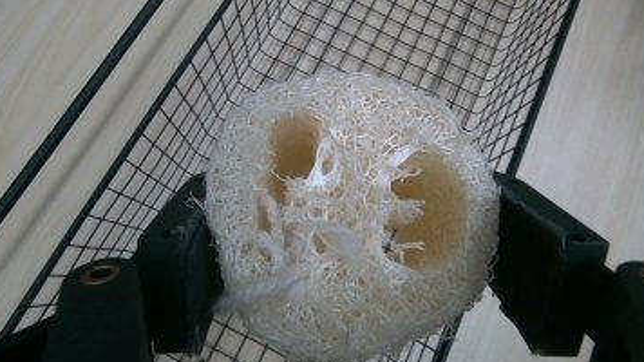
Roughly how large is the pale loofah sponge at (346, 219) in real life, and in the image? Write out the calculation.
Real size ≈ 5.3 cm
Endpoints: (207, 219), (498, 219)
Size in pixels = 498 - 207 = 291 px
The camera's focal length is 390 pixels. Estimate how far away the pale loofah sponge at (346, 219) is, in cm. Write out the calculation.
Distance from the camera = focal length · real size / size in pixels = 390 · 5.3 / 291 = 7.1 cm
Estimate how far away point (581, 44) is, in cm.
27.8
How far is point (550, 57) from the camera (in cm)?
18.0
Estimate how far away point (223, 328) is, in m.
0.214
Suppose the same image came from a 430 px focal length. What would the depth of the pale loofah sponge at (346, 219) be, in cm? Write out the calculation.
Distance from the camera = focal length · real size / size in pixels = 430 · 5.3 / 291 = 7.8 cm
